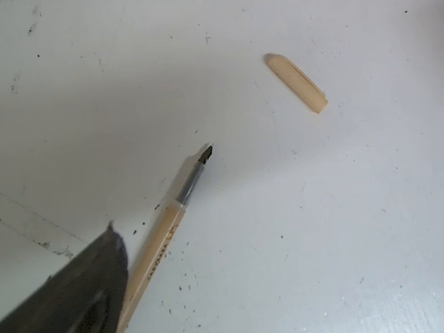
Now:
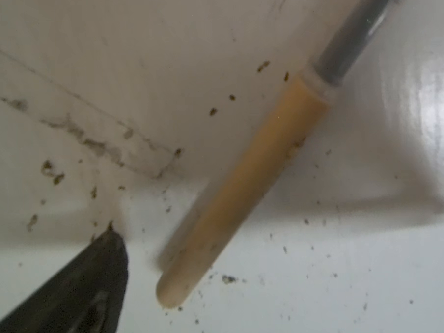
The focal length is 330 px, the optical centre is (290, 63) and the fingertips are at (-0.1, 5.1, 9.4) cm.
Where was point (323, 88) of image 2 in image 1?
[180, 206]
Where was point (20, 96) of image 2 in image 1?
[47, 240]
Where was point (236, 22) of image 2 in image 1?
[146, 190]
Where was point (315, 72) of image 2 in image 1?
[177, 201]
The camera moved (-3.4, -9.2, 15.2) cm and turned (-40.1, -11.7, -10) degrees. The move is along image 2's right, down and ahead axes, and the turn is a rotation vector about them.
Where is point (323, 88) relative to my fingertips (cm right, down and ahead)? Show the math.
Match in image 1: (180, 206)
Lens distortion: small, but non-square pixels can throw off triangulation
Depth by eye ≈ 7.8 cm
Right of the camera = (x - centre x) · depth / focal length = (323 - 290) · 7.8 / 330 = 0.8 cm
Down from the camera = (y - centre y) · depth / focal length = (88 - 63) · 7.8 / 330 = 0.6 cm
From the fingertips = (right, down, depth) - fingertips = (0.8, 0.6, 7.8) - (-0.1, 5.1, 9.4) = (0.9, -4.5, -1.6) cm
If I closed now, would that point be between the fingertips? no
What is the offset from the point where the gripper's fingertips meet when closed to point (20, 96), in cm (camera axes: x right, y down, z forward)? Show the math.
Match in image 1: (47, 240)
Lens distortion: small, but non-square pixels can throw off triangulation
Depth by eye ≈ 8.6 cm
Right of the camera = (x - centre x) · depth / focal length = (20 - 290) · 8.6 / 330 = -7.0 cm
Down from the camera = (y - centre y) · depth / focal length = (96 - 63) · 8.6 / 330 = 0.9 cm
From the fingertips = (right, down, depth) - fingertips = (-7.0, 0.9, 8.6) - (-0.1, 5.1, 9.4) = (-6.9, -4.2, -0.8) cm
If I closed now, would that point be between the fingertips? no
